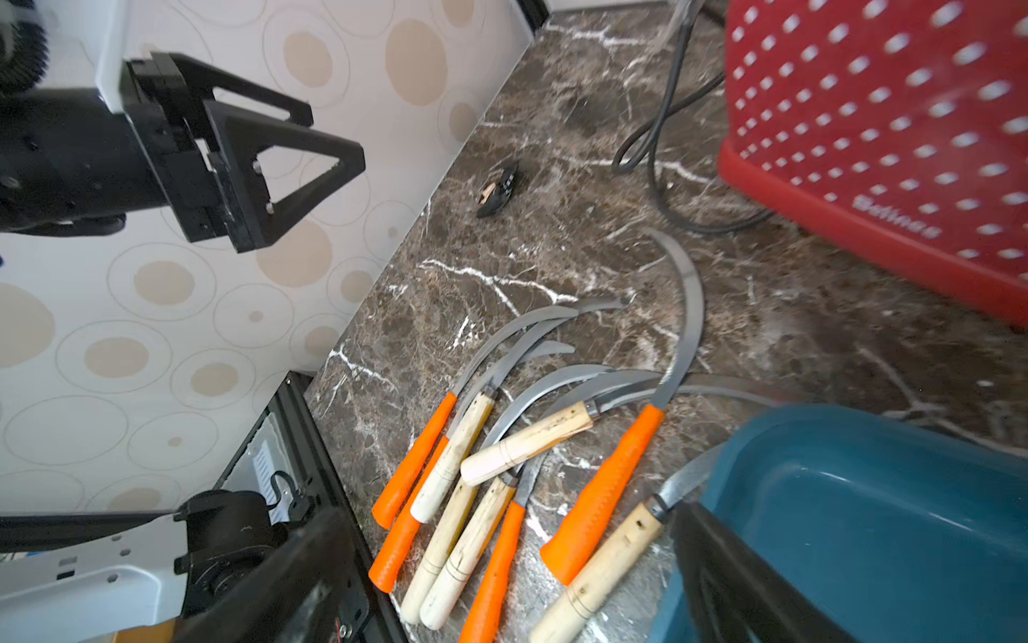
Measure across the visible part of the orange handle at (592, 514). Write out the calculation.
Actual size ~ 14.5 cm
Endpoints: (551, 572), (664, 415)
Size in pixels = sqrt((664 - 551)**2 + (572 - 415)**2) = 193 px
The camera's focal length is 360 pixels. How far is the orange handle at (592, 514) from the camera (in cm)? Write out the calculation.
Distance = focal length * actual size / size in pixels = 360 * 14.5 / 193 = 27.0 cm
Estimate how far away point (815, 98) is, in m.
0.200
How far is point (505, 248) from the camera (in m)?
0.456
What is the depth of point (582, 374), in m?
0.339
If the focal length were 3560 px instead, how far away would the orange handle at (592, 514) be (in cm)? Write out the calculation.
Distance = focal length * actual size / size in pixels = 3560 * 14.5 / 193 = 267.5 cm
